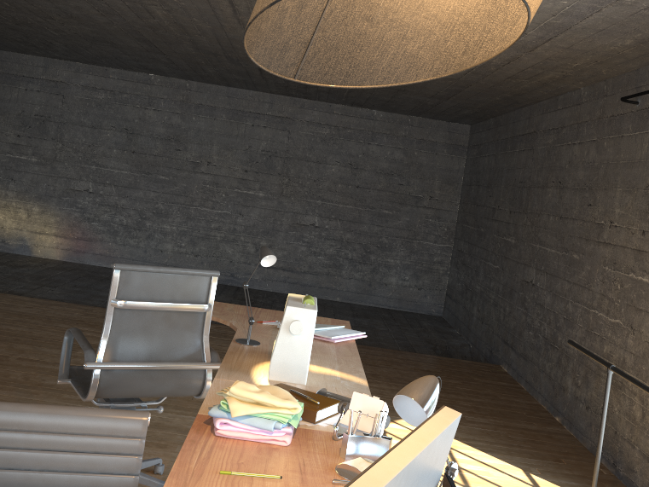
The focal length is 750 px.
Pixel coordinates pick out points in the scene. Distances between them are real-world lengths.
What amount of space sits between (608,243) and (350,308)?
5.03 metres

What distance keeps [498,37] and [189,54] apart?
22.0ft

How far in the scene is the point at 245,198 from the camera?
10.0 meters

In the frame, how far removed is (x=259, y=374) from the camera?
275cm

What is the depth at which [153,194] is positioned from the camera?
10.00 m

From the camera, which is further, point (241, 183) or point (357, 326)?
point (241, 183)

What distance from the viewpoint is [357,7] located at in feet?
3.94

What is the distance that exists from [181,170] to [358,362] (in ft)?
23.8

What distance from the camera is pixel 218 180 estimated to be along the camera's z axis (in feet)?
32.8

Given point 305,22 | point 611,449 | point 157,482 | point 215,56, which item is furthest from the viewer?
point 215,56

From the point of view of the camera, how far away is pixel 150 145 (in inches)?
391

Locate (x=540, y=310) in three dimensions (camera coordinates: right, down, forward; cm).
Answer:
(178, 55, 628)

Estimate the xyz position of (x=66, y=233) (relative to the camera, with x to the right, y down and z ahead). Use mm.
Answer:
(-3379, -145, 10014)

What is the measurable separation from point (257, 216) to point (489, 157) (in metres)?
3.18

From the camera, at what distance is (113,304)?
2.99 metres

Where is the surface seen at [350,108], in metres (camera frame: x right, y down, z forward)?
(0.34, -1.80, 9.96)

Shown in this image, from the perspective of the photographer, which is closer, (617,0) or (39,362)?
(617,0)

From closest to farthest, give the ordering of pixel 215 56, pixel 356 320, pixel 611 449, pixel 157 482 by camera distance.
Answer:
1. pixel 157 482
2. pixel 611 449
3. pixel 215 56
4. pixel 356 320

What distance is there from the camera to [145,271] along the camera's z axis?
304 centimetres

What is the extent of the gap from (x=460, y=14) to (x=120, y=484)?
4.21 ft

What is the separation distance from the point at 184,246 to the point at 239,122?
70.6 inches

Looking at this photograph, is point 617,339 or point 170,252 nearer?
point 617,339

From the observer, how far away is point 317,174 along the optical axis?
1002 centimetres
